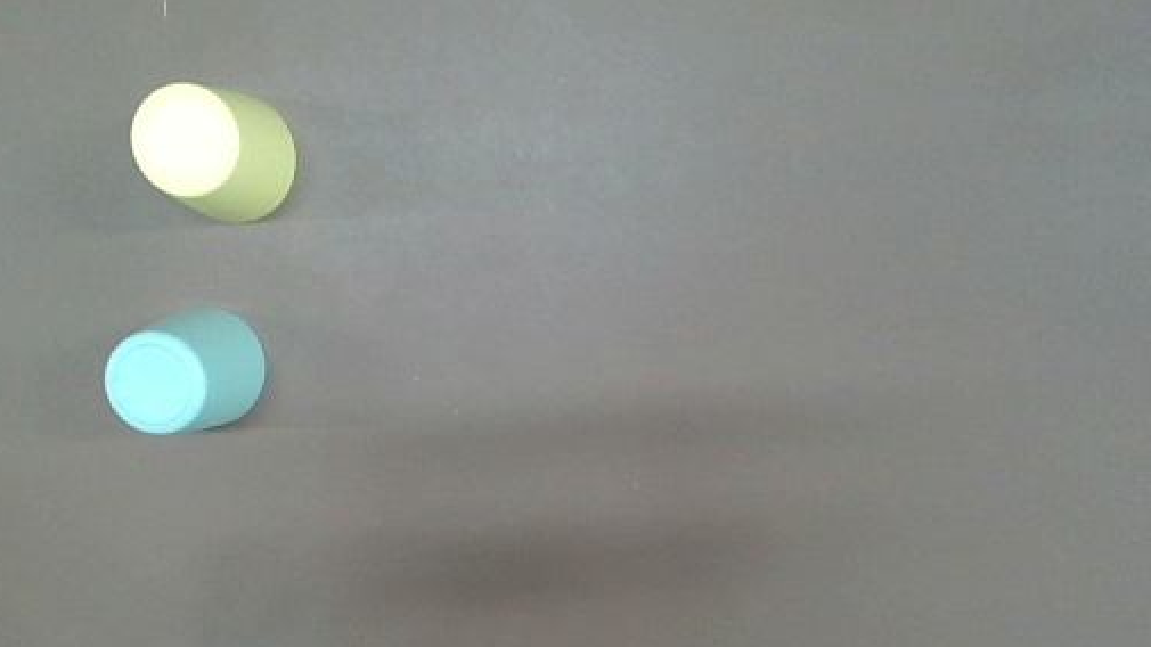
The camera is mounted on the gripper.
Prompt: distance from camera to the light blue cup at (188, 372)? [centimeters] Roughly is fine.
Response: Around 47 cm.

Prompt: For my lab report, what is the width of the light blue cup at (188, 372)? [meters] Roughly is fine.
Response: Around 0.06 m, I'd say.

